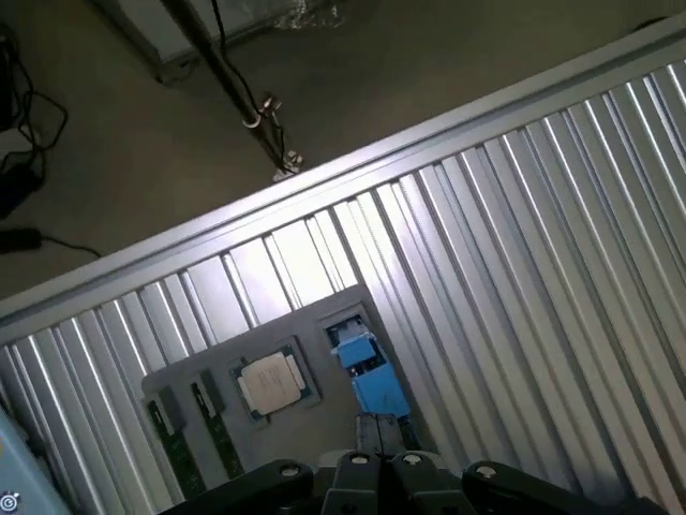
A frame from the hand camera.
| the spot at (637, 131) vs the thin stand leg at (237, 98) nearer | The spot at (637, 131). |
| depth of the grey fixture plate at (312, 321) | 353 mm. |
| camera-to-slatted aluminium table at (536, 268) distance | 362 mm. |
